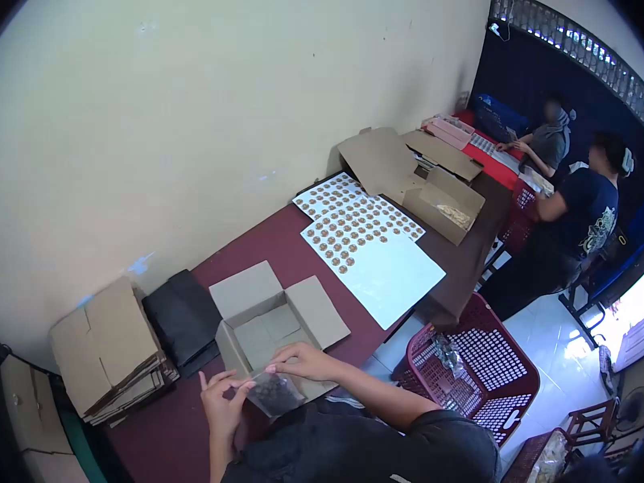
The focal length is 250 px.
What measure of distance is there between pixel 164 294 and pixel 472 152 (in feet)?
6.59

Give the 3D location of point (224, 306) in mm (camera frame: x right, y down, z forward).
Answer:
(-264, 175, 616)

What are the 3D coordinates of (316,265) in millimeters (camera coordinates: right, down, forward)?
(-19, 83, 866)

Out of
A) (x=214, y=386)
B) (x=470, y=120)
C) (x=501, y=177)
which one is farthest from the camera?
(x=470, y=120)

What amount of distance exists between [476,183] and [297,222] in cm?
108.0

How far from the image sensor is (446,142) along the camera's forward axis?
4.840 feet

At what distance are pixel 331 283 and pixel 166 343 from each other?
58.6cm

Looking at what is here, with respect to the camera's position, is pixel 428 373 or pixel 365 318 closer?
pixel 365 318

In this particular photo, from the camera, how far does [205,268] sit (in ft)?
2.75

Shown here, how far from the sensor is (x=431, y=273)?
0.81 metres

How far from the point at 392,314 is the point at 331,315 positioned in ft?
0.73

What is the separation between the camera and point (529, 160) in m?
1.35

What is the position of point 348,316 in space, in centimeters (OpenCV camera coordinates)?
(8.5, 23.7, 75.1)

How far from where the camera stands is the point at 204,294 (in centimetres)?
76.2

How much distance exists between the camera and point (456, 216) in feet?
3.21

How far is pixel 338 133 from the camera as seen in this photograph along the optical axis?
3.563ft

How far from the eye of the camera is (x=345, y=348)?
0.69 m

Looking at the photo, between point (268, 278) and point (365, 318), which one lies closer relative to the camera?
point (268, 278)

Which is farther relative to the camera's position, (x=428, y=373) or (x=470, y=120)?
(x=470, y=120)

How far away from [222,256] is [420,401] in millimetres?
796

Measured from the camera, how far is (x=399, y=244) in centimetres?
89.2

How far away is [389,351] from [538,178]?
4.523 ft

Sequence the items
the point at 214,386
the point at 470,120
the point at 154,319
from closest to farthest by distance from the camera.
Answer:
the point at 214,386, the point at 154,319, the point at 470,120
